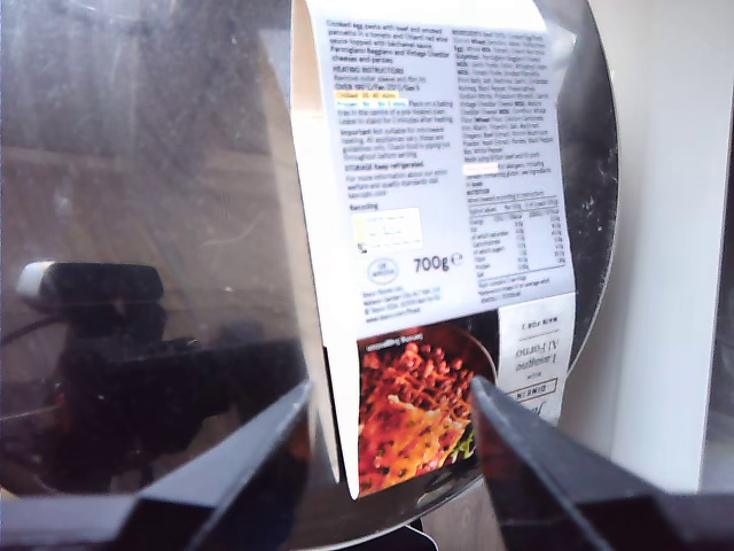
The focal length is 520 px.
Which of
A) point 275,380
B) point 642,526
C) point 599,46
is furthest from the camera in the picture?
point 599,46

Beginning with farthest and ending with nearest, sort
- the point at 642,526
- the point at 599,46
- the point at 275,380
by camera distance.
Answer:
the point at 599,46 → the point at 275,380 → the point at 642,526

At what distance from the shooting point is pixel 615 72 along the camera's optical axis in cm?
32.2

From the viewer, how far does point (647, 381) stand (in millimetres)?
287

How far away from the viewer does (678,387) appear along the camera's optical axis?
0.890ft

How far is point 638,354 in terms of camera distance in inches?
11.45

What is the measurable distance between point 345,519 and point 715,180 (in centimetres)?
23.4

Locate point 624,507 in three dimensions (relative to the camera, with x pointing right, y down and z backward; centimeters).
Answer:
(3.0, 2.8, -6.5)

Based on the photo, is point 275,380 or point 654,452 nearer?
point 275,380

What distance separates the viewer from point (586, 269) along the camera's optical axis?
9.52 inches

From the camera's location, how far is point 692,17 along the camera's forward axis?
275 mm

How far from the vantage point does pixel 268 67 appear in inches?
6.96

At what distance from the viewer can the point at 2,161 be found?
0.475 ft

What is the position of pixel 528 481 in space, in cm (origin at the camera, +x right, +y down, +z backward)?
(2.7, 3.6, -9.5)

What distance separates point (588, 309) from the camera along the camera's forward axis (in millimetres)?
243

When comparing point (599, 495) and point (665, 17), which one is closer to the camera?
point (599, 495)

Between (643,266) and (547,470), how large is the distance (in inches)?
9.33

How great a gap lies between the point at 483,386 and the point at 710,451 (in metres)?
0.203

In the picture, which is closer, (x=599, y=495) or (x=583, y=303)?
(x=599, y=495)

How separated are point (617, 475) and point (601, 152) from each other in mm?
199

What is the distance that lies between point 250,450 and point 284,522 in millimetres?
24

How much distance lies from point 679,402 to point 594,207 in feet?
0.376

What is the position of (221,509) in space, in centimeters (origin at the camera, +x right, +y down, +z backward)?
(-2.4, 3.4, -7.8)
